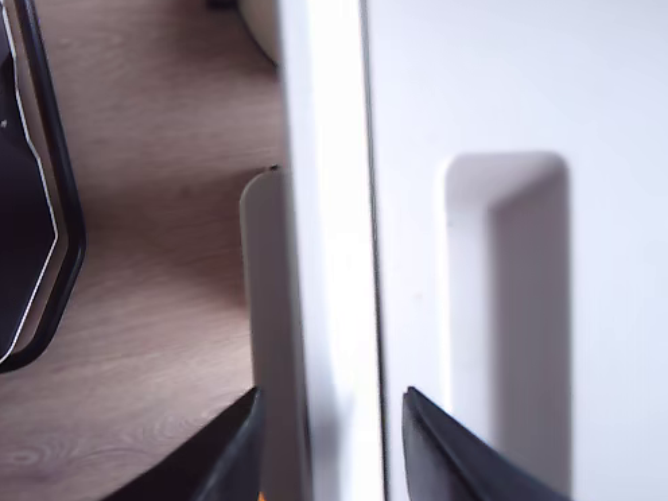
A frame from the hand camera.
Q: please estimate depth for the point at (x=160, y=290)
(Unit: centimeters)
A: It's about 78.3 cm away.
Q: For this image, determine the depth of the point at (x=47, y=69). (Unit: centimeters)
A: I'd say 70.8 cm.
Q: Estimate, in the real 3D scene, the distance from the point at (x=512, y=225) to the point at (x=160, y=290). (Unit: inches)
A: I get 26.8 in.
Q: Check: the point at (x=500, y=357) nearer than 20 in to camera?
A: Yes
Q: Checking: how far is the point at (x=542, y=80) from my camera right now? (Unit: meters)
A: Somewhere near 0.152 m.
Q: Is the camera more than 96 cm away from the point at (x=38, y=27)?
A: No
